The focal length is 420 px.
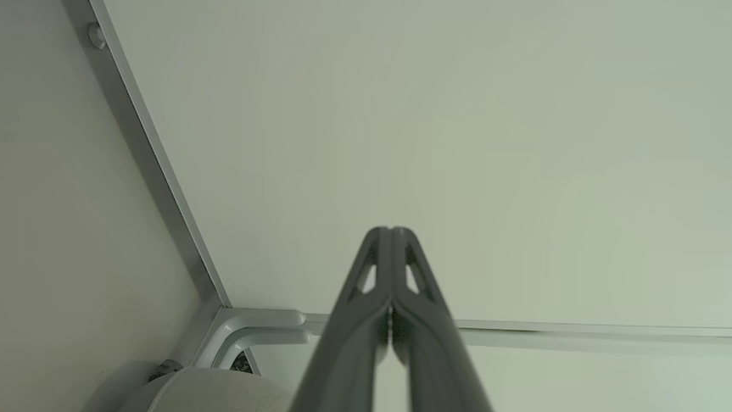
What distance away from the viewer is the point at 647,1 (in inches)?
16.60

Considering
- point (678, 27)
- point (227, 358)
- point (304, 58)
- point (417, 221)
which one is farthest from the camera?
point (227, 358)

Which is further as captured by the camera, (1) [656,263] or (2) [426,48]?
(1) [656,263]

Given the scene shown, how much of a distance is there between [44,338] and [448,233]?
0.575 meters

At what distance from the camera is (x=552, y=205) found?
0.593m

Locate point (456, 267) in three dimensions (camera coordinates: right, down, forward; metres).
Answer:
(0.156, 0.105, 0.702)

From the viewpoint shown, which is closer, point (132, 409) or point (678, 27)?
point (678, 27)

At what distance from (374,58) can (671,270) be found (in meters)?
0.537

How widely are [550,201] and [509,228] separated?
0.243 feet

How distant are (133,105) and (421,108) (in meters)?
0.474

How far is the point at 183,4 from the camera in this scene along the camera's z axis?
0.533 m

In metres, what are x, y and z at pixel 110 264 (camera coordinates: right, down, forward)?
(-0.386, 0.090, 0.633)

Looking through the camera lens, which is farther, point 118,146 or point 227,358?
point 227,358

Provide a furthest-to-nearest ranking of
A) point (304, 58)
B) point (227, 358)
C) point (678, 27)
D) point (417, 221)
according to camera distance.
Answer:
point (227, 358), point (417, 221), point (304, 58), point (678, 27)

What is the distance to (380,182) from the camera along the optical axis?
632mm

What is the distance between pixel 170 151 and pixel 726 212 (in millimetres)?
808

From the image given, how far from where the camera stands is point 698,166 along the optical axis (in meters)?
0.503

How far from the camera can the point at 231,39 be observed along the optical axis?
549mm

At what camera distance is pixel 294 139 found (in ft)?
2.029

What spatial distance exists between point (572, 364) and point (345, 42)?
71.6cm

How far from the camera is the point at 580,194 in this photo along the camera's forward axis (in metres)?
0.573

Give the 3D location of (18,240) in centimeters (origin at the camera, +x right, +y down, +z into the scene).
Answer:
(-41.4, 4.1, 49.3)

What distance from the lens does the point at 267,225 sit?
2.380 ft
